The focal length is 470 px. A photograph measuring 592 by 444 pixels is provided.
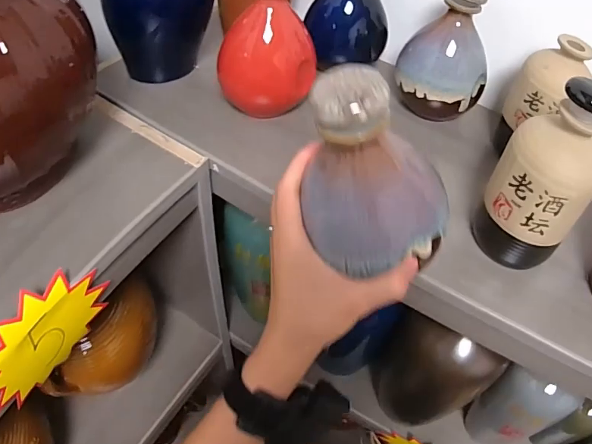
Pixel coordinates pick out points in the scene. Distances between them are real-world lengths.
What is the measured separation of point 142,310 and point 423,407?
0.415 m

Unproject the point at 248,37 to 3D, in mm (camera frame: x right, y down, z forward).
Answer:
(-54, -189, 453)

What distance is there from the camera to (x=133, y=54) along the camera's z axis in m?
0.525

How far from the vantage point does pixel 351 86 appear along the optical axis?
24.1cm

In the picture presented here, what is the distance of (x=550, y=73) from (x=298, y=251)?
31.2 cm

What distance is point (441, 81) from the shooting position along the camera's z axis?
47.9 centimetres

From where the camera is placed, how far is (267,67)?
465mm

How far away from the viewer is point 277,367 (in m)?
0.314

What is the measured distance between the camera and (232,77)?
482 millimetres

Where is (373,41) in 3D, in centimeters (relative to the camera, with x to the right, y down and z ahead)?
(9.1, -22.3, 53.9)

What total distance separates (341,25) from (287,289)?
14.44 inches

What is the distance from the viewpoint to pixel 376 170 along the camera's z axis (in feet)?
0.899

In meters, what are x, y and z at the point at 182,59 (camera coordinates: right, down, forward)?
(-0.148, -0.202, 0.554)

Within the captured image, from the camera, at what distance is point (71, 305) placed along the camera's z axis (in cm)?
37.0

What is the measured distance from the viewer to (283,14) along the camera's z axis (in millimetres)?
442
